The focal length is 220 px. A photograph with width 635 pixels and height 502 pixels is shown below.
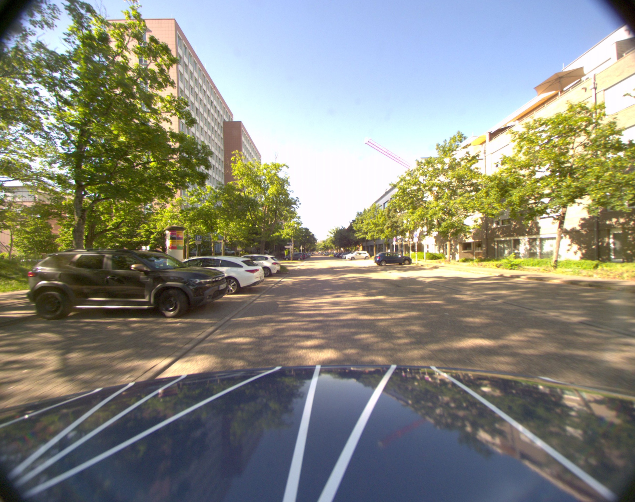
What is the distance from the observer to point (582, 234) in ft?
49.1

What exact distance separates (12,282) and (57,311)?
1096 cm

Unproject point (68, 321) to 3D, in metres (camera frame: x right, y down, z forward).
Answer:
(-6.18, 1.68, 5.51)

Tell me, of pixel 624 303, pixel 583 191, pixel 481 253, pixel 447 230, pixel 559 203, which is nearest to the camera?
pixel 624 303

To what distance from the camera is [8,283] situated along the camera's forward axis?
10.8 metres

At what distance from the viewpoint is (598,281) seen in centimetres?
915

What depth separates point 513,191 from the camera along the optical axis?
12.1 m

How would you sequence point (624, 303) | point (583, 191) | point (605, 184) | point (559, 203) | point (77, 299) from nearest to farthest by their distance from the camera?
point (77, 299)
point (624, 303)
point (605, 184)
point (559, 203)
point (583, 191)

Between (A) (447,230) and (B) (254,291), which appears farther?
(A) (447,230)

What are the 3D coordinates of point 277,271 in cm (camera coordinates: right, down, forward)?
(-272, 115, 1455)

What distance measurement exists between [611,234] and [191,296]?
74.2ft

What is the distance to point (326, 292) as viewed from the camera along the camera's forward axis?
9.22 metres

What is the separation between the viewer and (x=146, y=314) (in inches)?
203

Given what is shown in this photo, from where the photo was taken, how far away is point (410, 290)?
31.0 feet

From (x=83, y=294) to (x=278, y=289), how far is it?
6458 millimetres

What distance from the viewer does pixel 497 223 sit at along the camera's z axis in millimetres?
22361

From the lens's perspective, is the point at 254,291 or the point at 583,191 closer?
the point at 254,291

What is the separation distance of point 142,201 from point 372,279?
1214 cm

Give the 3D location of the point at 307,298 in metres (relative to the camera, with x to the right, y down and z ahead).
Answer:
(-0.41, 1.64, 8.08)

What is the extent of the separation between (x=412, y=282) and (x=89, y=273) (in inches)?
492

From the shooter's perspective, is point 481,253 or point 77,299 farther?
point 481,253

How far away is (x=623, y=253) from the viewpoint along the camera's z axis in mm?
12969

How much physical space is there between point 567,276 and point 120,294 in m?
17.3
